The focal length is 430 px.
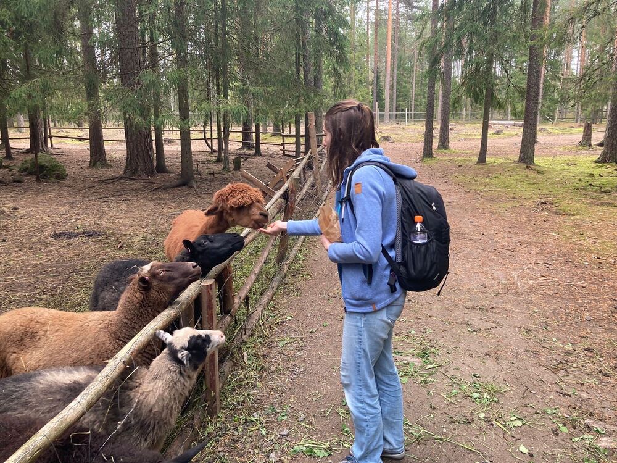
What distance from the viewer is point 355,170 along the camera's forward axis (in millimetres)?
2295

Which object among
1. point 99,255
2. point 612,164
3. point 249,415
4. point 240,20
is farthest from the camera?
point 612,164

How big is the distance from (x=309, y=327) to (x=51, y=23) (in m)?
11.4

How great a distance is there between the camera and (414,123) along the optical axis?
53781 mm

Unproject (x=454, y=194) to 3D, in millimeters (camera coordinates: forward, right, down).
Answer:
(12773, 4357, -1115)

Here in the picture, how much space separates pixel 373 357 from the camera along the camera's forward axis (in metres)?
2.48

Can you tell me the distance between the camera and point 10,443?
211cm

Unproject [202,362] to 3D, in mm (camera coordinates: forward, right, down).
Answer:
(2938, -731, 900)

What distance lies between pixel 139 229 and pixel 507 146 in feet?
76.1

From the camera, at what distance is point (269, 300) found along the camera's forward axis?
19.1 feet

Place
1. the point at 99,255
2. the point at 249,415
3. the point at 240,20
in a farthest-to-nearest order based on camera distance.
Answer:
1. the point at 240,20
2. the point at 99,255
3. the point at 249,415

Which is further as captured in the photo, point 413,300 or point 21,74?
point 21,74

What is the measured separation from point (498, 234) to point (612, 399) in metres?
5.27

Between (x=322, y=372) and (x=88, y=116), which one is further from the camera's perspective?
(x=88, y=116)

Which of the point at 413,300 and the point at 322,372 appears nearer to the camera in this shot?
the point at 322,372

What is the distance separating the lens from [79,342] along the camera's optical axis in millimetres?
3227

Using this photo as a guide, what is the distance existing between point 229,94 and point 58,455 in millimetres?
12604

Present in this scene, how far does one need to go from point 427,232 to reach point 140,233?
7.54 meters

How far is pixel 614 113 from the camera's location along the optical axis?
14836mm

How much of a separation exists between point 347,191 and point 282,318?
3.40 metres

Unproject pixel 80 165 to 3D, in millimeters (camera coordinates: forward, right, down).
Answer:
(18016, -9601, -2793)

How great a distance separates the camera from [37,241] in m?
8.09

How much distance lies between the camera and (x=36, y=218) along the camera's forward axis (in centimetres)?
957
